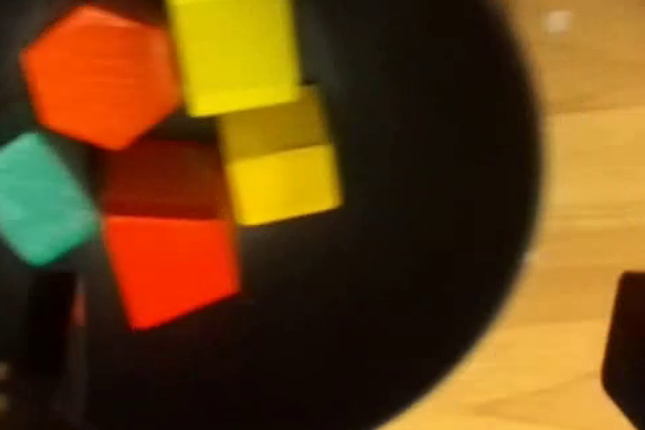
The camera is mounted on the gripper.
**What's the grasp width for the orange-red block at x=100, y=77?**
4.0 cm

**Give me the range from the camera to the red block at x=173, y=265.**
25.5 cm

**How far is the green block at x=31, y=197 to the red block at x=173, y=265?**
4.1 cm

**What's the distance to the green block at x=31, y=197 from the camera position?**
25.6 cm

